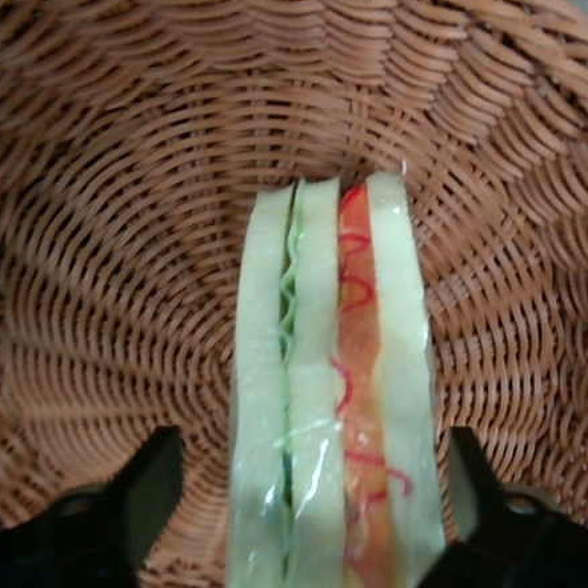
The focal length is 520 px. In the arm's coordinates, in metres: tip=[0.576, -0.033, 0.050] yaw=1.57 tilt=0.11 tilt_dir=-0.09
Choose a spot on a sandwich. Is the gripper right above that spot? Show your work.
Sandwich: pixel (334, 388)
Going straight down, the gripper lands at: (318, 440)
Gap right in the image: about 0.007 m
Gap up in the image: about 0.035 m
Image right, in the arm's axes = (cos(yaw), sin(yaw)) = (cos(1.57), sin(1.57)) = (0.001, 1.000)
Image up, in the arm's axes = (-sin(yaw), cos(yaw)) = (-1.000, 0.001)
Move = gap right * image right + gap up * image up = 0.007 * (0.001, 1.000) + 0.035 * (-1.000, 0.001) = (-0.035, 0.007) m
New position = tip + move = (0.576, -0.033) + (-0.035, 0.007) = (0.541, -0.026) m
Length of the move = sqrt((-0.035)^2 + 0.007^2) = 0.036 m
Lined up (within 0.02 m)? 0.036 >= 0.02, so no
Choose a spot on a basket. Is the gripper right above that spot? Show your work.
Basket: pixel (567, 215)
Going straight down, the gripper lands at: (318, 440)
Gap right in the image: about 0.080 m
Gap up in the image: about 0.068 m
Image right, in the arm's axes = (cos(yaw), sin(yaw)) = (cos(1.57), sin(1.57)) = (0.001, 1.000)
Image up, in the arm's axes = (-sin(yaw), cos(yaw)) = (-1.000, 0.001)
Move = gap right * image right + gap up * image up = 0.080 * (0.001, 1.000) + 0.068 * (-1.000, 0.001) = (-0.068, 0.080) m
New position = tip + move = (0.576, -0.033) + (-0.068, 0.080) = (0.508, 0.047) m
Length of the move = sqrt((-0.068)^2 + 0.080^2) = 0.105 m
Lined up (within 0.02 m)? 0.105 >= 0.02, so no
